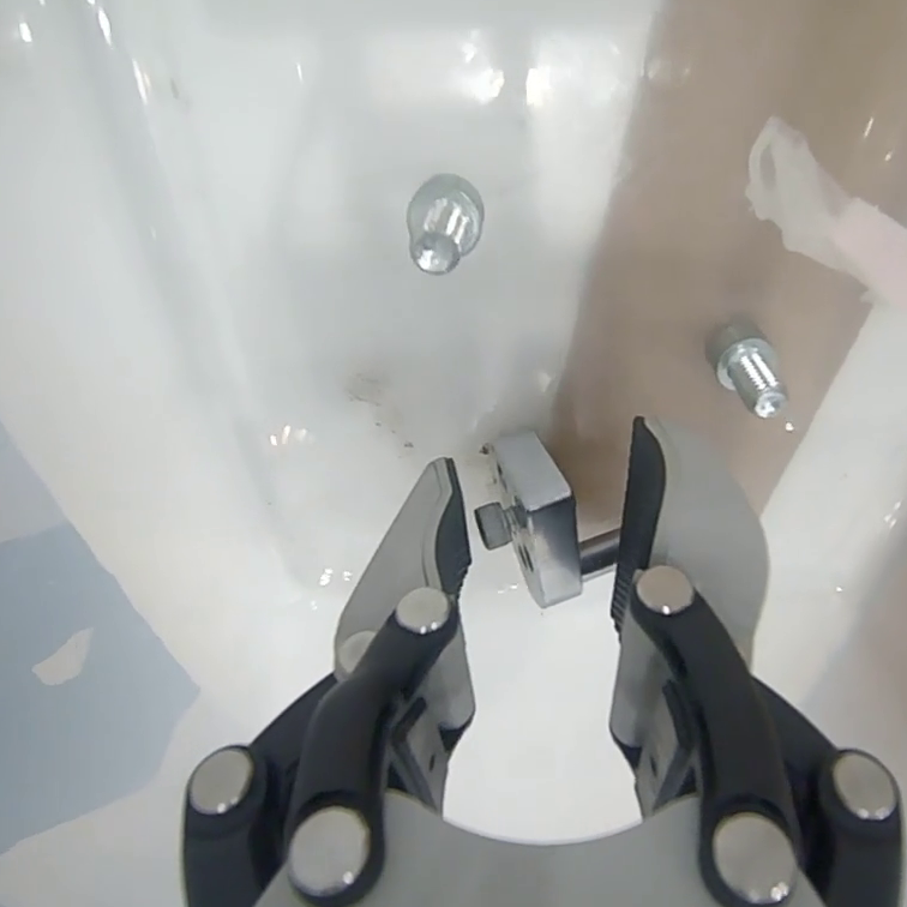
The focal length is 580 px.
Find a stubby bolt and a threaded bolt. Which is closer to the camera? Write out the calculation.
Stubby bolt: pixel (444, 222), depth ≈ 9.9 cm
Threaded bolt: pixel (745, 362), depth ≈ 12.0 cm
Depths: 9.9 < 12.0
Answer: stubby bolt
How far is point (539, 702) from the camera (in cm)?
21.4
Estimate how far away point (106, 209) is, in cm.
9.1
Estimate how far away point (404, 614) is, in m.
0.087
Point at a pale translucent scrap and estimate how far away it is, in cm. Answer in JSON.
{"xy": [829, 217], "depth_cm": 10.5}
